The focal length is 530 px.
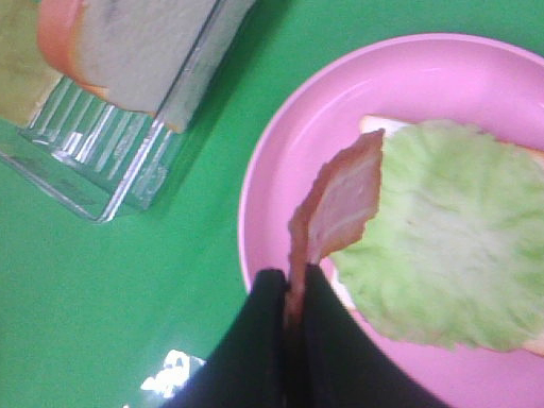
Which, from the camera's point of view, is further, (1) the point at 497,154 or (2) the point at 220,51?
(2) the point at 220,51

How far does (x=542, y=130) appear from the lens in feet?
0.908

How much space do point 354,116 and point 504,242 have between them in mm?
105

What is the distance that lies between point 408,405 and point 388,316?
217 mm

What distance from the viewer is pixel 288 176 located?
0.313 meters

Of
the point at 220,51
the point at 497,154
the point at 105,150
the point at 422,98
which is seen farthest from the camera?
the point at 105,150

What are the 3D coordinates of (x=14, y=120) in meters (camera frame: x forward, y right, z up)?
(0.369, -0.178, 0.058)

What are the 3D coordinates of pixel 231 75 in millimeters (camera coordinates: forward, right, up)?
(339, -27, 83)

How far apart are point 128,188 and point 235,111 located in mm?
84

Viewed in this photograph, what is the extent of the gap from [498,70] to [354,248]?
122 millimetres

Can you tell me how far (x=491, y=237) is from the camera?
26.6cm

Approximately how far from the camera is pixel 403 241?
27.7 cm

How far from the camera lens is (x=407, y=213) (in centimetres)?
27.7

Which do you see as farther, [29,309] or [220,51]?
[29,309]

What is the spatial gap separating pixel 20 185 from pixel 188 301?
0.150 metres

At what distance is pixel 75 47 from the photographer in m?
0.224

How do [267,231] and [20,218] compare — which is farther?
[20,218]

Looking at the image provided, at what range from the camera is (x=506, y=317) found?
0.264m

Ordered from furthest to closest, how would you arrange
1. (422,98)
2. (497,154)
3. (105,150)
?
(105,150), (422,98), (497,154)

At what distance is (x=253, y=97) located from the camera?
334 millimetres

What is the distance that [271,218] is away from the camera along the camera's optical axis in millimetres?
311

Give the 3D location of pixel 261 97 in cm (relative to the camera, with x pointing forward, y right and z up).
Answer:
(33.3, -0.6, 6.8)
